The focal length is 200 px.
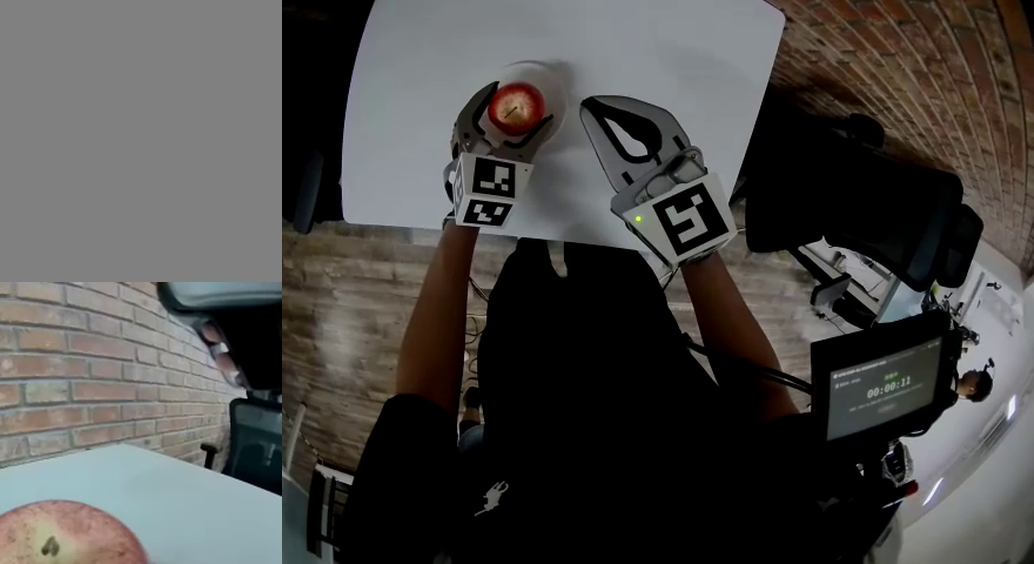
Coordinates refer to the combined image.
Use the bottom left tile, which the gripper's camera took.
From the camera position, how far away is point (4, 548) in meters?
0.054

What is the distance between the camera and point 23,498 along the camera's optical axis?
24.3 cm

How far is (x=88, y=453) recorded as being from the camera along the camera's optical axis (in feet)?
1.614

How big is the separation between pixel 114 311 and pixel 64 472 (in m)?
0.449

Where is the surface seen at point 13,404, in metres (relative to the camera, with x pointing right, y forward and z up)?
(-0.245, 0.351, 0.049)

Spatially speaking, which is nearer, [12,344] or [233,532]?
[233,532]

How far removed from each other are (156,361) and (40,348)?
41.3 cm

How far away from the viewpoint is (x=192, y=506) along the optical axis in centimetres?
29.8

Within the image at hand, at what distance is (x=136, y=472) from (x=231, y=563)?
0.246 meters

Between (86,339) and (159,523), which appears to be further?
(86,339)

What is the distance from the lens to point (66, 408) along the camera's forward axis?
45.4 cm

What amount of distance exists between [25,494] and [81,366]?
33.4 centimetres

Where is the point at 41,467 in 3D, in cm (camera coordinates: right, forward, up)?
(-19.7, 36.4, -8.7)

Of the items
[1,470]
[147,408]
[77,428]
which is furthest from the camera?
[147,408]

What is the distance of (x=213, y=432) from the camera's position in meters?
1.247

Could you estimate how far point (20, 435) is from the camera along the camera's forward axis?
1.200 feet

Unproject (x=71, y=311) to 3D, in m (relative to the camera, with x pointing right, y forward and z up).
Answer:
(-0.138, 0.445, 0.267)

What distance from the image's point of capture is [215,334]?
13.8cm

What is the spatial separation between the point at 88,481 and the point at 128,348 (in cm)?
41.8

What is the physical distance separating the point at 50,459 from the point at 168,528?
30.5 centimetres

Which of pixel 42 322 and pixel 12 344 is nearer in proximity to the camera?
pixel 12 344

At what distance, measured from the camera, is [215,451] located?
82.9cm

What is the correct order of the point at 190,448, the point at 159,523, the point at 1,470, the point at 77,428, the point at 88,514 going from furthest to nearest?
the point at 190,448
the point at 77,428
the point at 1,470
the point at 159,523
the point at 88,514
